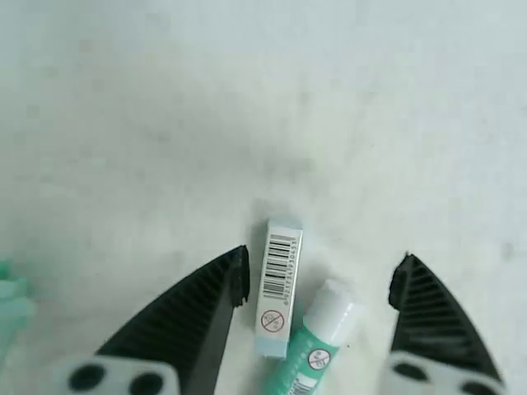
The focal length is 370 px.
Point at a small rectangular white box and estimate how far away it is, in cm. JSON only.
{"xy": [278, 289], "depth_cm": 16.8}
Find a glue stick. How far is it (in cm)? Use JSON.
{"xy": [314, 349], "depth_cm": 16.6}
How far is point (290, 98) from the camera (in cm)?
16.9
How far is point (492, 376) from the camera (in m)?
0.075
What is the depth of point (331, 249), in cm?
17.7
